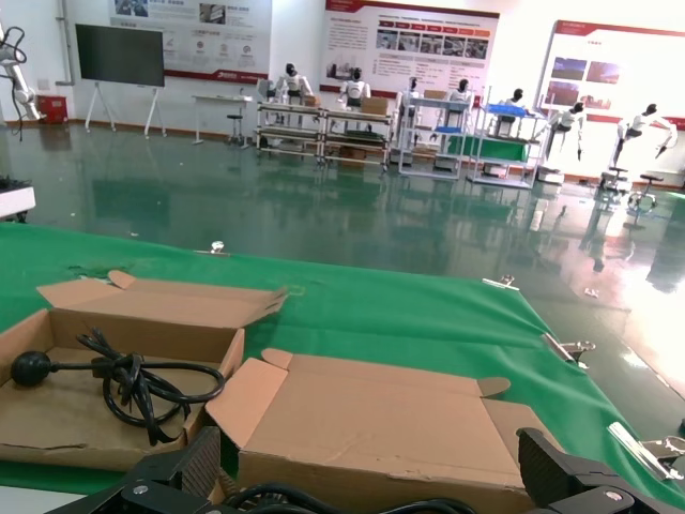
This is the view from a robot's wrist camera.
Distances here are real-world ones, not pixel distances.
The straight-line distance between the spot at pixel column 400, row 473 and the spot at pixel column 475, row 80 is 7.19 meters.
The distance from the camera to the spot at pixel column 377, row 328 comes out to 0.65 meters.
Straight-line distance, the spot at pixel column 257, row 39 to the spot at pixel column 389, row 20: 2.06 meters.
